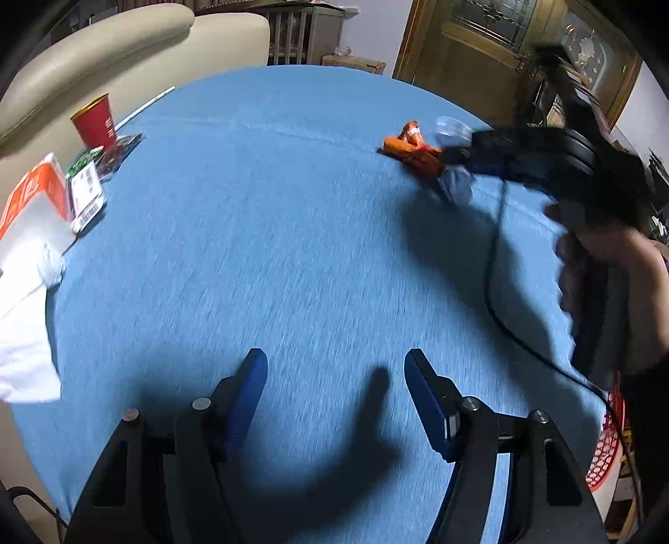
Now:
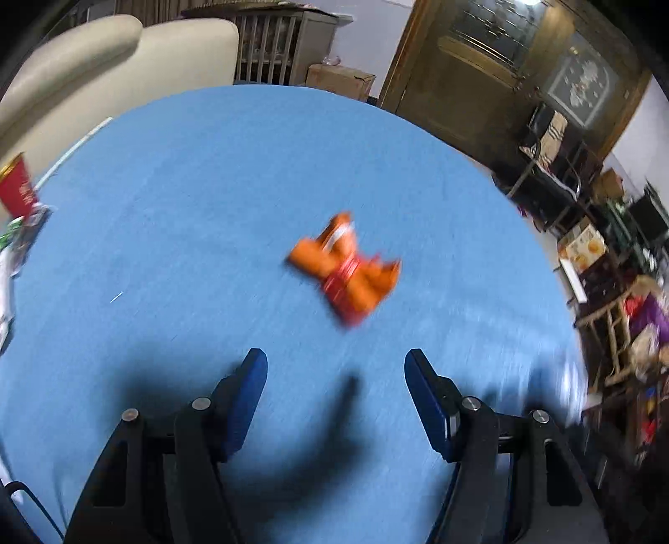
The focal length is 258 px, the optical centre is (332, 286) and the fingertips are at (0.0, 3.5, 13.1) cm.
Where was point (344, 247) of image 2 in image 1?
[416, 139]
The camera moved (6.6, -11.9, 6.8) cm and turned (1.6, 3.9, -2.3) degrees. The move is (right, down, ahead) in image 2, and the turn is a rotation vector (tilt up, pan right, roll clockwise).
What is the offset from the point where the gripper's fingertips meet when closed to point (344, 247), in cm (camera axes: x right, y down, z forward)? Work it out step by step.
Match in image 1: (416, 139)
Lens distortion: too large to triangulate
Depth by eye ≈ 17.8 cm
Right of the camera = (x - centre x) * depth / focal length = (344 - 332) * 17.8 / 258 = 0.8 cm
Down from the camera = (y - centre y) * depth / focal length = (247 - 286) * 17.8 / 258 = -2.7 cm
Offset = (right, down, depth) - fingertips = (0.8, -2.7, 17.8) - (0.0, 3.5, 13.1) = (0.8, -6.2, 4.7) cm
Is that point where the fingertips would close? no
